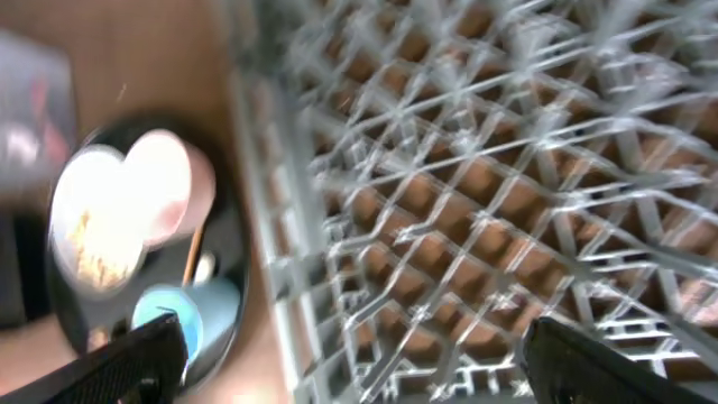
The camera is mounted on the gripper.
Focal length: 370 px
1. What distance separates the surface at x=564, y=23 from the camera, in inches? Tell me briefly.
Around 11.1 inches.
2. i need the depth for the surface at x=606, y=382
Measure in inches. Tell me briefly.
2.6 inches from the camera.
3. How far does the camera sit from the surface at x=572, y=158, in inches? Tell me briefly.
About 11.0 inches.
4. distance from the surface at x=156, y=155 to the surface at x=634, y=195, in inches? Answer in a sentence.
I get 18.2 inches.
5. Depth check: is the surface at x=533, y=264 in front of the surface at x=156, y=155 from the camera's point of view? (yes/no)
yes
6. In this picture, how far from the camera is the surface at x=615, y=152, in inches? Tell me briefly.
Somewhere near 10.6 inches.
7. What is the true 3D distance from the surface at x=533, y=264 to the surface at x=606, y=382, in inches? Answer in a sentence.
The distance is about 9.9 inches.
